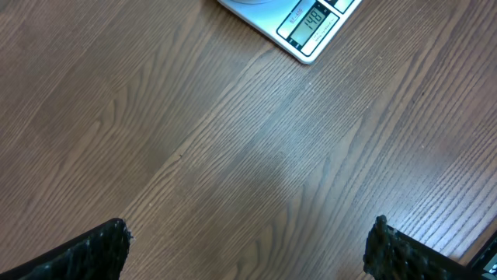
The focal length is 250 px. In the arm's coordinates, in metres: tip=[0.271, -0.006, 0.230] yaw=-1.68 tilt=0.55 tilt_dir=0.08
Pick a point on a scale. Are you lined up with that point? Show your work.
Scale: pixel (300, 23)
Where the gripper would land: (269, 182)
Gap right in the image ≈ 0.043 m
Gap up in the image ≈ 0.207 m
Image right, in the arm's axes = (cos(yaw), sin(yaw)) = (cos(-1.68), sin(-1.68)) = (-0.109, -0.994)
Image up, in the arm's axes = (-sin(yaw), cos(yaw)) = (0.994, -0.109)
Move = gap right × image right + gap up × image up = 0.043 × (-0.109, -0.994) + 0.207 × (0.994, -0.109) = (0.201, -0.065) m
Target = tip + move = (0.271, -0.006) + (0.201, -0.065) = (0.472, -0.071) m
Distance to move = √(0.201² + (-0.065)²) = 0.211 m
Lined up (within 0.02 m)? 0.211 ≥ 0.02, so no
